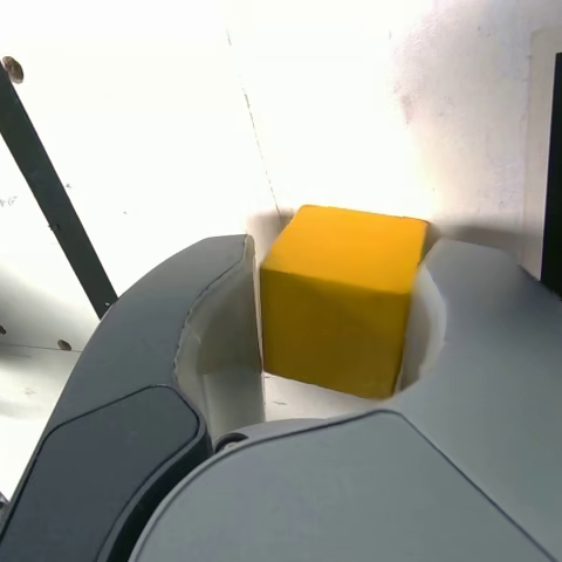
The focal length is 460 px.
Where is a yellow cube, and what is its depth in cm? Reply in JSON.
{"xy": [342, 299], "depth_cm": 11.3}
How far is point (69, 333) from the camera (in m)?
0.252
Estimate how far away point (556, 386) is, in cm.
6.4
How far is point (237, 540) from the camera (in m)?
0.051
